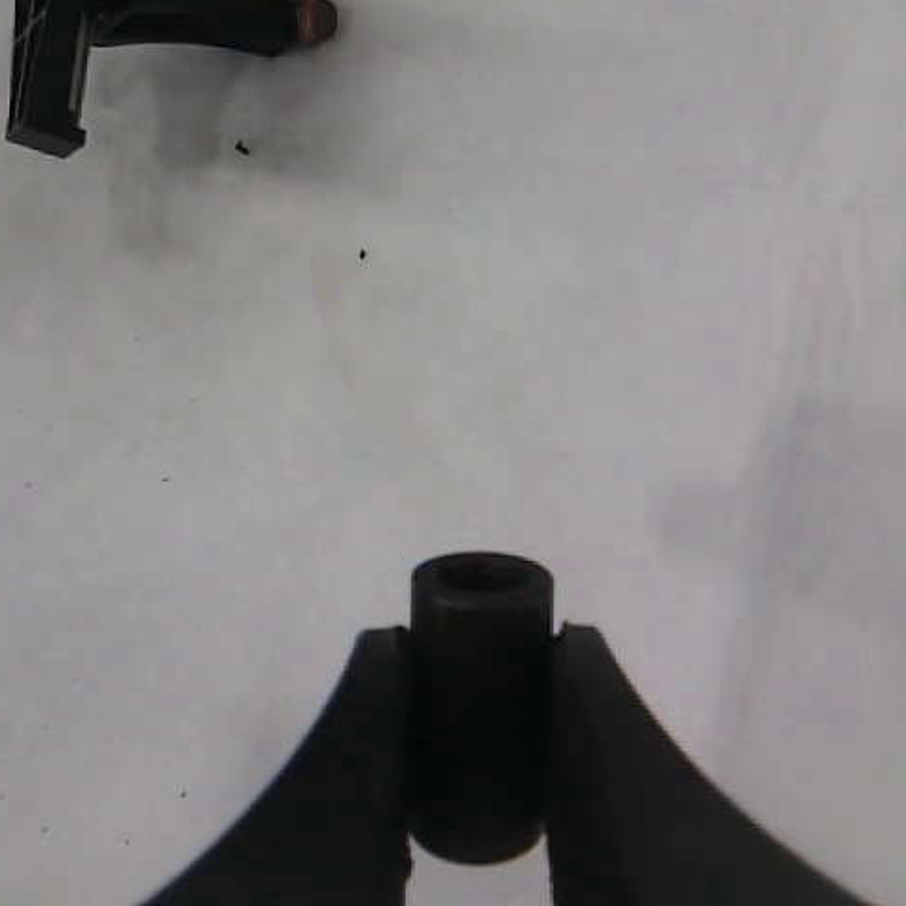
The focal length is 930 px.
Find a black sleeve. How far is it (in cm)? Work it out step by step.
Pixel: (480, 724)
Edge pixels: (480, 552), (480, 865)
Size in pixels = 865 - 552 = 313 px
Real size ≈ 3.6 cm
Depth = focal length * real size / size in pixels = 930 * 3.6 / 313 = 10.7 cm
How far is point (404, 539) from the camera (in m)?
0.33
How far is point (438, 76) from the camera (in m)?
0.37
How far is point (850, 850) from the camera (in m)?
0.29
